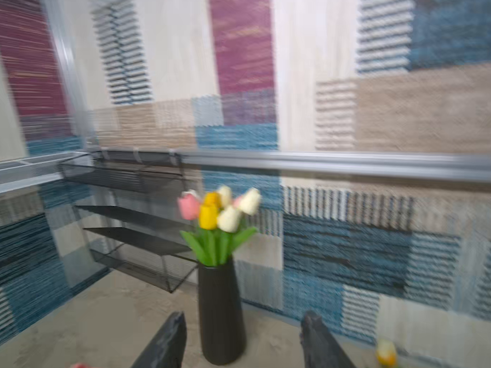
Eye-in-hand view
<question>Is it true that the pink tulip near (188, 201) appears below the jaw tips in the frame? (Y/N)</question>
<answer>N.</answer>
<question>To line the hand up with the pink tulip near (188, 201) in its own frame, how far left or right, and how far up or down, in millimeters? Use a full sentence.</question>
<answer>The in-plane displacement from the gripper axis to the pink tulip near (188, 201) amounts to 92 mm left and 120 mm down.</answer>
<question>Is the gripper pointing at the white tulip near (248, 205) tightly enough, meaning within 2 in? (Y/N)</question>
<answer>N</answer>
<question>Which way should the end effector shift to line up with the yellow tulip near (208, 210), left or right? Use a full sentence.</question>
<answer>Aligning the TCP with the yellow tulip near (208, 210) requires a shift to the left.</answer>
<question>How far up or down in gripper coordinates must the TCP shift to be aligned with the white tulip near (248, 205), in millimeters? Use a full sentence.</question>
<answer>The gripper's vertical error to the white tulip near (248, 205), expressed in its own frame, is 117 mm down.</answer>
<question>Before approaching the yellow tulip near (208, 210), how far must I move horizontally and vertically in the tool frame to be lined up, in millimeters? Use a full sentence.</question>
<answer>To line the gripper up with the yellow tulip near (208, 210) in its own frame, it should move 55 mm left and 122 mm down.</answer>
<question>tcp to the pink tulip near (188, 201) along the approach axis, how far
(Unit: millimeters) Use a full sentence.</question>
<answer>Along where the gripper points, the separation between its tips and the pink tulip near (188, 201) is 312 mm.</answer>
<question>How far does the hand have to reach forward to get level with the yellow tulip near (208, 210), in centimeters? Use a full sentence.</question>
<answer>Depth-wise, along the approach, the yellow tulip near (208, 210) lies in front of the fingers by 28.6 cm.</answer>
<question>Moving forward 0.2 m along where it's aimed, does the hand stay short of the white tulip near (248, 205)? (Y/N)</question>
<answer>Y</answer>
